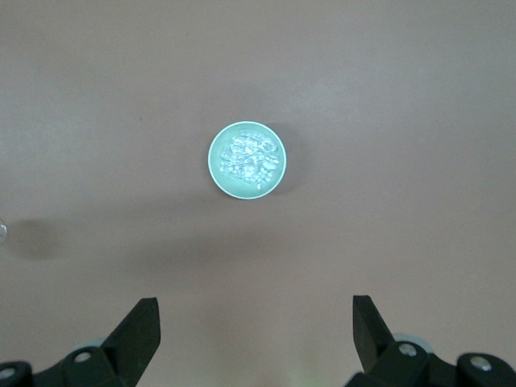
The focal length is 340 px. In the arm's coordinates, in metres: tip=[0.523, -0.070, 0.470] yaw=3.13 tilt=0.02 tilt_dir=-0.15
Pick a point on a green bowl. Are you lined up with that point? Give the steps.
Green bowl: pixel (233, 186)
Going straight down, the gripper lands at: (275, 187)
Gap right in the image: about -0.077 m
Gap up in the image: about 0.001 m
Image right, in the arm's axes = (cos(yaw), sin(yaw)) = (cos(3.13), sin(3.13)) = (-1.000, 0.012)
Image up, in the arm's axes = (-sin(yaw), cos(yaw)) = (-0.012, -1.000)
Move = gap right * image right + gap up * image up = -0.077 * (-1.000, 0.012) + 0.001 * (-0.012, -1.000) = (0.077, -0.002) m
Goal = tip + move = (0.523, -0.070) + (0.077, -0.002) = (0.600, -0.072) m
Length of the move = sqrt(0.077^2 + (-0.002)^2) = 0.077 m
Lined up (within 0.02 m)? 0.077 >= 0.02, so no
